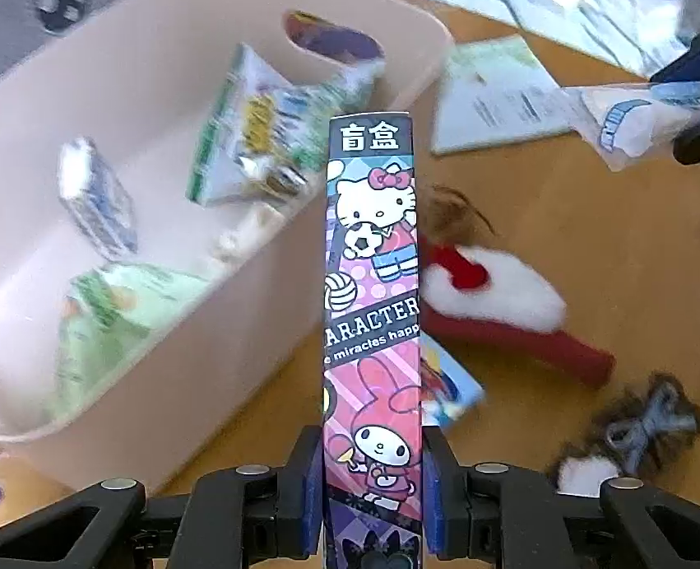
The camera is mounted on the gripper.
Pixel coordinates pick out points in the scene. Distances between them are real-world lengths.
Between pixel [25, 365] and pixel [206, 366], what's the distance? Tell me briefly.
Close to 152 mm.
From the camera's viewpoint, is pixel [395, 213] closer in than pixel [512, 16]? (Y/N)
Y
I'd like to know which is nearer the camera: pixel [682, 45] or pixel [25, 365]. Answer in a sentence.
The closer one is pixel [25, 365].
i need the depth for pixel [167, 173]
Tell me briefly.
Estimated at 397 mm.
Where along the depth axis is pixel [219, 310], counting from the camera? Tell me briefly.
Close to 220 mm.
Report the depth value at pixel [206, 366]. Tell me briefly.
Looks like 240 mm.
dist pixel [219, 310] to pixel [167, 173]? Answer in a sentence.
It comes to 209 mm.
